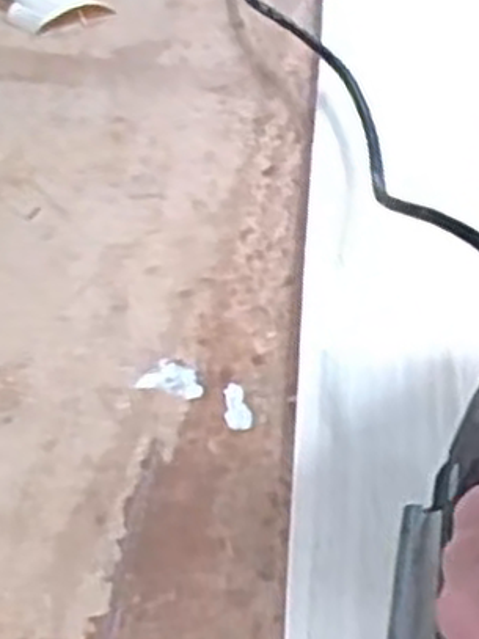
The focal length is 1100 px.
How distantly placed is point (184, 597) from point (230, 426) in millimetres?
88

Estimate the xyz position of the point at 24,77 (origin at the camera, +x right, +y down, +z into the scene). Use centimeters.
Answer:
(-14.8, -16.6, 74.4)

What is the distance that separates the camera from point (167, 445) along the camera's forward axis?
0.564 metres

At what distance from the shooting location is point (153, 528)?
21.21 inches

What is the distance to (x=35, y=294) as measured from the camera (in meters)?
0.630

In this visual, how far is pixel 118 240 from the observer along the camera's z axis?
64.4 centimetres

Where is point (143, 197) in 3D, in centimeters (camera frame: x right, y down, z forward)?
(-5.8, -7.5, 66.6)

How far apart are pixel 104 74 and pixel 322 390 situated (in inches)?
11.93

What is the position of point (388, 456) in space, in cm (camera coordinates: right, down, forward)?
(7.1, 6.4, 53.2)

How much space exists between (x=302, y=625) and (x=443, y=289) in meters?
0.197

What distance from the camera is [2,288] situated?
25.03 inches

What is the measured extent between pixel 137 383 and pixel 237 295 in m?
0.075

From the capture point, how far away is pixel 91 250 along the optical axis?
0.641 metres

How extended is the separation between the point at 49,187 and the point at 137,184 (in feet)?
0.179

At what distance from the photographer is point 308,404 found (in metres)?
0.550

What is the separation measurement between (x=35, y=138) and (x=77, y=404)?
20.4cm

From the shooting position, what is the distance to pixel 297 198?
2.135ft

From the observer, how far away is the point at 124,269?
2.077 ft
